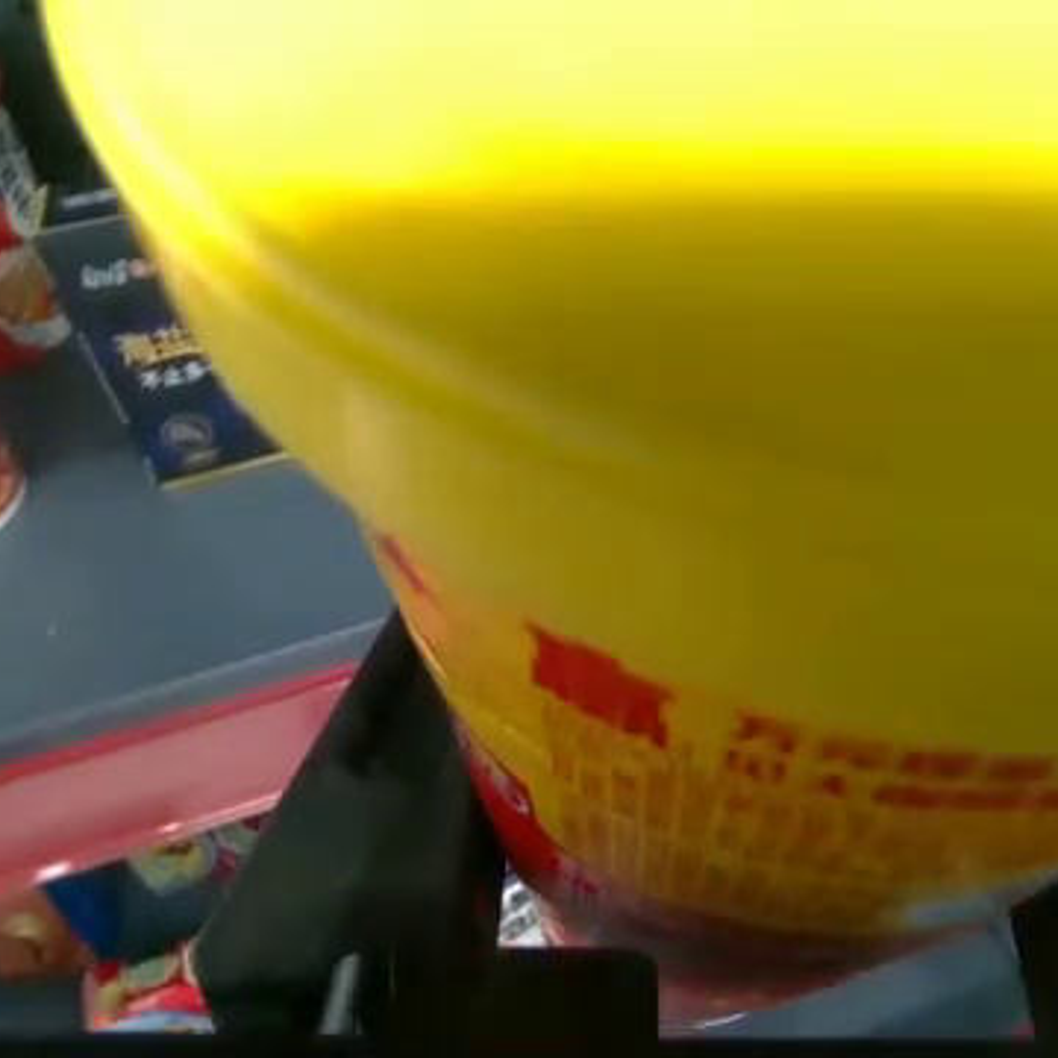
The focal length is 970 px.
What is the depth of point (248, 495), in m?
0.349
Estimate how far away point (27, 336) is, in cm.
39.3
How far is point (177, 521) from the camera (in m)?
0.338
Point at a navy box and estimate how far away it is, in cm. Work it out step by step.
Pixel: (198, 436)
Opposite edges: (48, 199), (223, 471)
Size in pixels = sqrt((223 - 48)**2 + (471 - 199)**2) = 323 px
Physical size ~ 10.1 cm
Distance = focal length * physical size / size in pixels = 970 * 10.1 / 323 = 30.3 cm
